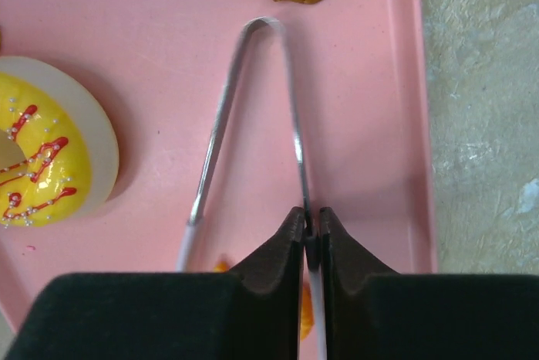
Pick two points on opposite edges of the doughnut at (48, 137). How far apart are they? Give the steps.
Real size ≈ 6.1 cm
Opposite edges: (50, 66), (50, 222)
Size in pixels = 222 - 66 = 156 px
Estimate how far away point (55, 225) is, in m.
0.167
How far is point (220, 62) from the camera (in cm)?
13.4
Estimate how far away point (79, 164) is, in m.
0.127
